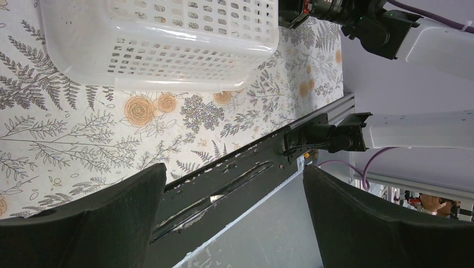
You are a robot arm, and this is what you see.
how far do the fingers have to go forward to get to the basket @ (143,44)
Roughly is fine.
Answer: About 5 inches along the axis.
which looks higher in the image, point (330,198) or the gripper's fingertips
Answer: In the image, the gripper's fingertips appear higher than point (330,198).
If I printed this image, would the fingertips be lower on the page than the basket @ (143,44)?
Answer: Yes.
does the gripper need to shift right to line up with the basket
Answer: No
